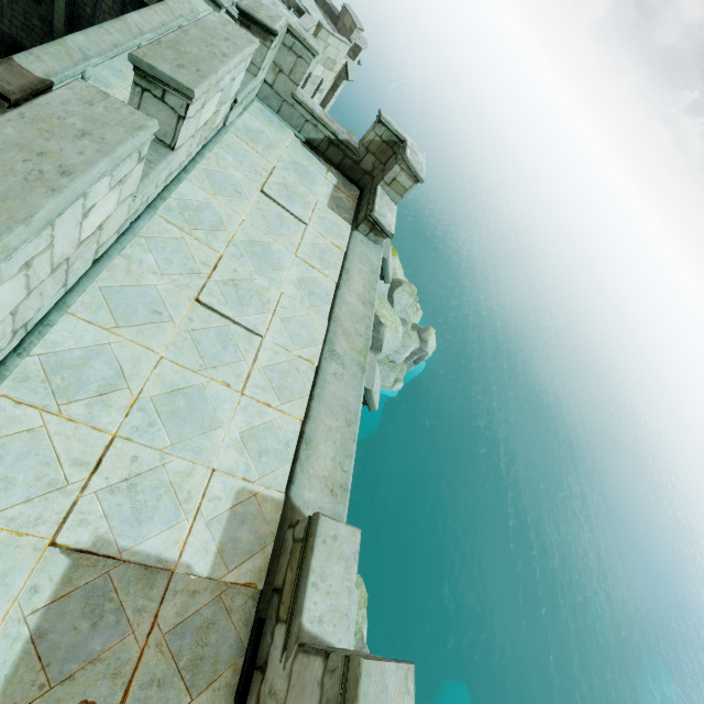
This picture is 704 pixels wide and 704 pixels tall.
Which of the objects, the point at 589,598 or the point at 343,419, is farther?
the point at 589,598

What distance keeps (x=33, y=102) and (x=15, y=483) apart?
110 inches

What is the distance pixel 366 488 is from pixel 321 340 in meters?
41.9

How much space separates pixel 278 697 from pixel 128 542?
5.36ft

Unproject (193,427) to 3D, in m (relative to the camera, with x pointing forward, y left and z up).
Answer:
(3.54, 1.60, -0.76)

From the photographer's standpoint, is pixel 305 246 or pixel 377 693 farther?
pixel 305 246

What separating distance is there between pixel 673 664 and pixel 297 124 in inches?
4103

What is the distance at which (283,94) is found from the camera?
670 cm

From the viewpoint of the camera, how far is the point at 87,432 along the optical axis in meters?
2.99

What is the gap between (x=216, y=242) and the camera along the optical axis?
4.70m

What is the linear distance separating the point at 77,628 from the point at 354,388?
3.57 metres

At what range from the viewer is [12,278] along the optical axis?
7.39ft

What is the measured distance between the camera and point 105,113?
2.84 m

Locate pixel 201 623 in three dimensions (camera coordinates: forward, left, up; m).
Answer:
(2.92, 1.25, -2.25)

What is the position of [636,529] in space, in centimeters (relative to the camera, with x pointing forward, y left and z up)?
(7788, -6291, -3930)

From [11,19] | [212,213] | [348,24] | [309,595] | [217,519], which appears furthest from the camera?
[348,24]

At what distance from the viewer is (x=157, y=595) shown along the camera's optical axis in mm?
2838

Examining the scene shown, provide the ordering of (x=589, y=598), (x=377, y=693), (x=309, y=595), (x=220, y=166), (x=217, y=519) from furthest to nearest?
(x=589, y=598) > (x=220, y=166) > (x=217, y=519) > (x=309, y=595) > (x=377, y=693)

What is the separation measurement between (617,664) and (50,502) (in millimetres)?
75187

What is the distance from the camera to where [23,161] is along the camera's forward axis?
2.29 m

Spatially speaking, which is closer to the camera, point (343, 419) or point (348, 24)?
point (343, 419)

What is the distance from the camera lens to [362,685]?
7.08ft

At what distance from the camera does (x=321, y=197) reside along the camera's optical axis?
22.4 feet
